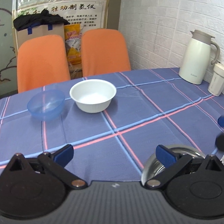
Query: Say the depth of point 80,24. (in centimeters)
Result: Its depth is about 102.9 cm.
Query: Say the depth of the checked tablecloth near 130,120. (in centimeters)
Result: Its depth is about 30.8 cm.
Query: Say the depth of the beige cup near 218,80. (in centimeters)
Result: Its depth is about 40.4 cm.
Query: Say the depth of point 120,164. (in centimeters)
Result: Its depth is about 22.0 cm.
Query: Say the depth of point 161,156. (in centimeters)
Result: Its depth is about 11.8 cm.
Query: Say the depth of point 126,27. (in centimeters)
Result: Its depth is about 106.3 cm.
